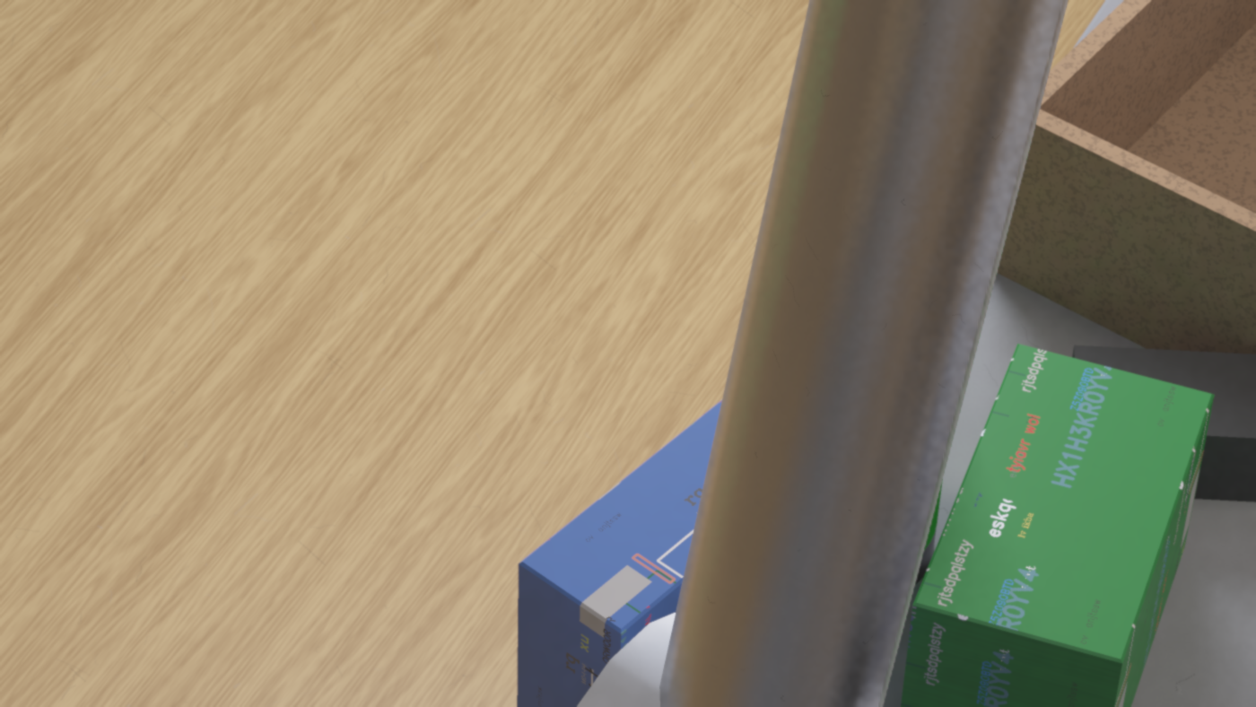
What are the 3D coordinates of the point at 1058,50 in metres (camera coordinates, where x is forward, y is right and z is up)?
(2.514, 0.288, 0.203)

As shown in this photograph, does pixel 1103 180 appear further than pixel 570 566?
Yes

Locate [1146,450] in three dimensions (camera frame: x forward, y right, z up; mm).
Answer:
(1188, 164, -31)

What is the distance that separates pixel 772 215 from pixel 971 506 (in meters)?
0.34

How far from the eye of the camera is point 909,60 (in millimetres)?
798

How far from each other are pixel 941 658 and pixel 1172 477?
0.318 feet

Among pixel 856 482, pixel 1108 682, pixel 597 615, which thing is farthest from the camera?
pixel 1108 682

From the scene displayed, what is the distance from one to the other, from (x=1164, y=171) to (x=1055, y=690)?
22.2 centimetres

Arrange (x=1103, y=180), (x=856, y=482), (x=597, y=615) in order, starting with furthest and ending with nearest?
(x=1103, y=180)
(x=597, y=615)
(x=856, y=482)

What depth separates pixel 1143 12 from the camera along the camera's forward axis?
1347mm

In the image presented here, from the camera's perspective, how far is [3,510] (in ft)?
7.18

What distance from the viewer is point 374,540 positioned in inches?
85.84

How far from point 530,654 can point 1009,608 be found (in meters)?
0.18

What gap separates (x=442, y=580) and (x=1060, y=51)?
62.7 centimetres

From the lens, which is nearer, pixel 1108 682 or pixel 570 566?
pixel 570 566

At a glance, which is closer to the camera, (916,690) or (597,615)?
(597,615)

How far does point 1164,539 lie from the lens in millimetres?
1163

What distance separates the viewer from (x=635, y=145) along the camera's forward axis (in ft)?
7.98

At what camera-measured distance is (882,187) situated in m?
0.82

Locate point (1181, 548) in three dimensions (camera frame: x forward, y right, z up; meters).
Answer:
(1.243, 0.183, -0.065)

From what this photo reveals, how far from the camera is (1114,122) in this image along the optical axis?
4.507ft

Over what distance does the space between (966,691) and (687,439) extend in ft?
0.54

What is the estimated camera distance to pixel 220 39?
8.199ft
